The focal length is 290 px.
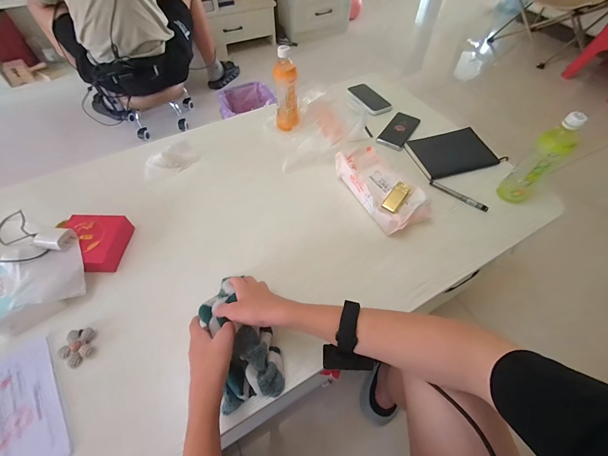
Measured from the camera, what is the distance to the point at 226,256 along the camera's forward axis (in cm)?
69.5

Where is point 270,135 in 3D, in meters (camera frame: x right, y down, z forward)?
(-0.099, -0.271, 0.837)

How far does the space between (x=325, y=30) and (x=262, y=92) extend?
3.294 ft

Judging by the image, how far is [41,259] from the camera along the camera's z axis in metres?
0.535

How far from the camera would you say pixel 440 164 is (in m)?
0.843

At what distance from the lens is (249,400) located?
46.0cm

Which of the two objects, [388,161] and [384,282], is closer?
[384,282]

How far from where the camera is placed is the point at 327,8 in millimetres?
1835

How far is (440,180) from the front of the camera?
85.5 centimetres

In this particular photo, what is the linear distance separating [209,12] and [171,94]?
697mm

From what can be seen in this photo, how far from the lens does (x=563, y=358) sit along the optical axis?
1.312 meters

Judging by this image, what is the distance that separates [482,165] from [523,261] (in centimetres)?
87.5

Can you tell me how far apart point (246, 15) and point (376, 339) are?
2068mm

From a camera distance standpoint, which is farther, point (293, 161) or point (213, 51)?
point (213, 51)

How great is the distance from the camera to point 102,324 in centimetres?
53.1

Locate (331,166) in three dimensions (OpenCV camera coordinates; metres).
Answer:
(0.068, -0.153, 0.713)

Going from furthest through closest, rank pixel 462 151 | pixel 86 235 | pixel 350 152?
pixel 462 151 → pixel 350 152 → pixel 86 235

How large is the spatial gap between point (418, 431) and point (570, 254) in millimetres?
1418

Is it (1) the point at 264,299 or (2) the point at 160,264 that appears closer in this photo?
(1) the point at 264,299

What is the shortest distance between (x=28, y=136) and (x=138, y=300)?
75.57 inches

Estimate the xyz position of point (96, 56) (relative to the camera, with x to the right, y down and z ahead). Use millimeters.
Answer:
(-803, -667, 1109)

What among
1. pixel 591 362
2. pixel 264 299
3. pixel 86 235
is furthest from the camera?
pixel 591 362

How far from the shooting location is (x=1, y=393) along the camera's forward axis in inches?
17.98
